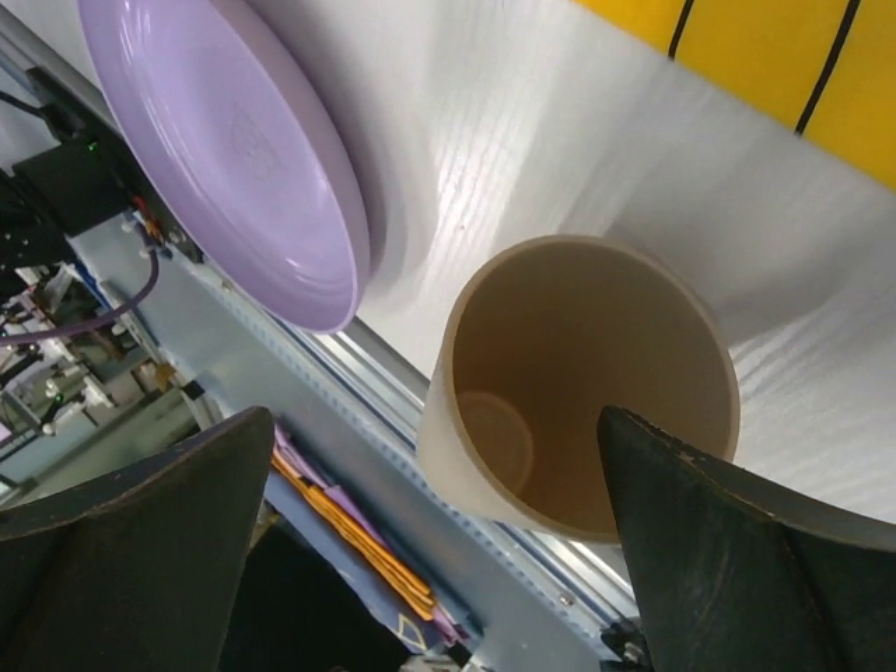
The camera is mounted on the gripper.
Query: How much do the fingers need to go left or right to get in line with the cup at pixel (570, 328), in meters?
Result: 0.043 m right
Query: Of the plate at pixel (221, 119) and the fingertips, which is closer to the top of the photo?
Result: the plate at pixel (221, 119)
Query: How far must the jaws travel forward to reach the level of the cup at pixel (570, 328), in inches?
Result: about 1.4 in
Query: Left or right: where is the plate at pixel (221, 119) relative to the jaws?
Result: left
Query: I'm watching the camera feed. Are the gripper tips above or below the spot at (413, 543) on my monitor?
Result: above
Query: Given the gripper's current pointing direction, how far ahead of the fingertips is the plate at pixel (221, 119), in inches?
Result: about 7.5 in
